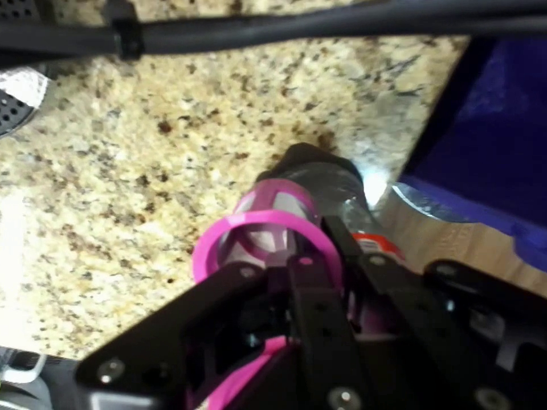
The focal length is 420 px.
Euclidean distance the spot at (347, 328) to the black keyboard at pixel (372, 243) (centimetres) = Can't see any black keyboard
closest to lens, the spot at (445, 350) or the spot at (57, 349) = spot at (445, 350)
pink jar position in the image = (266, 236)
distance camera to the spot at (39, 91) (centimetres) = 22.1
